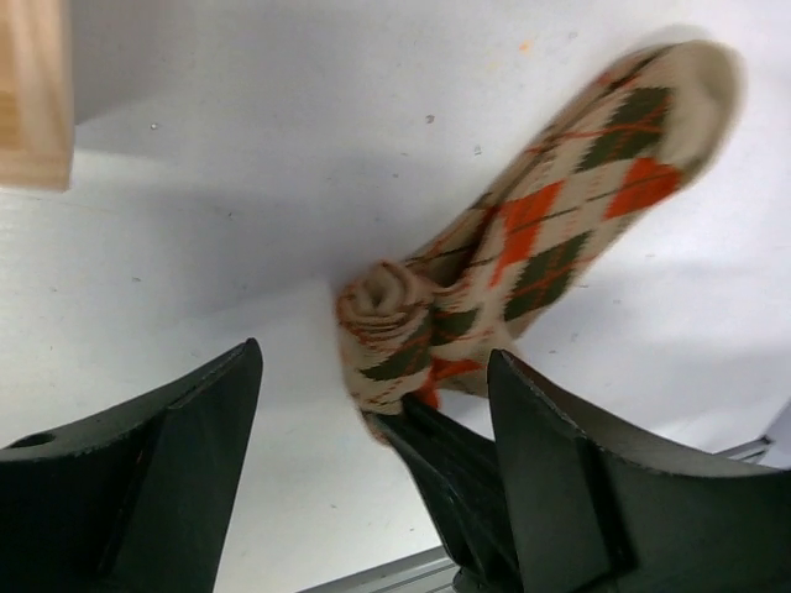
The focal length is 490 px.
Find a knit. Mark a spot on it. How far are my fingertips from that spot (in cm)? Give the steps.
Where the fingertips would meet: at (374, 357), depth ≈ 14.9 cm
Knit: at (424, 318), depth ≈ 18.1 cm
Ahead = object depth - fingertip depth = 18.1 - 14.9 = 3.2 cm
Right of the fingertips ≈ 1.7 cm
Down from the fingertips ≈ -1.1 cm
Straight-line distance = √(ahead² + right² + down²) = √(3.2² + 1.7² + (-1.1)²) = 3.8 cm
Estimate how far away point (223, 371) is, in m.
0.117
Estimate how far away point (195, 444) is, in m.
0.101
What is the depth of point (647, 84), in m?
0.190
